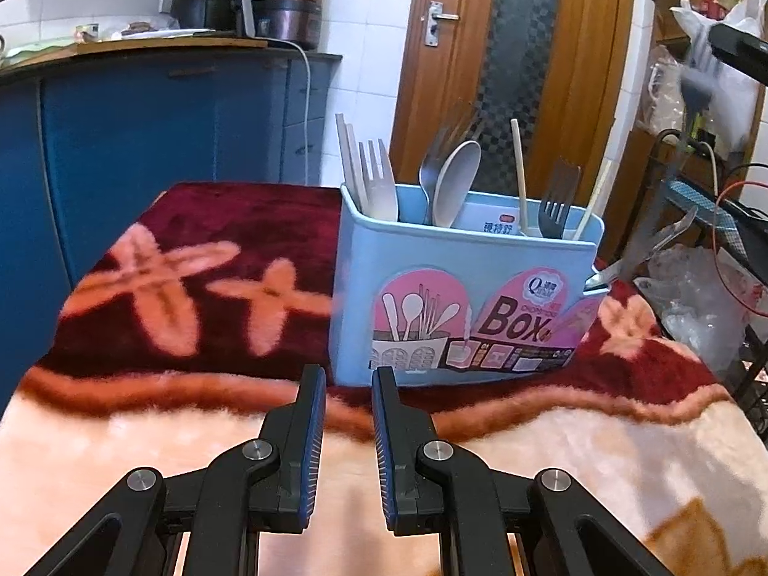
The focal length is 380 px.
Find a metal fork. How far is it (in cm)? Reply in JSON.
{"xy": [561, 190], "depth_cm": 18.2}
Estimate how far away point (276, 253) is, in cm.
33.3
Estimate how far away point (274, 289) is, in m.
0.287
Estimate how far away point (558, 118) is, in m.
1.207
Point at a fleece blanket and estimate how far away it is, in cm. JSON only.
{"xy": [197, 324], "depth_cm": 24.3}
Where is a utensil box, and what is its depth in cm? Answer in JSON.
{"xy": [478, 299], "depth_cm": 19.4}
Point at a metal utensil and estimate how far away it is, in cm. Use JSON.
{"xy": [458, 174], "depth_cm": 21.1}
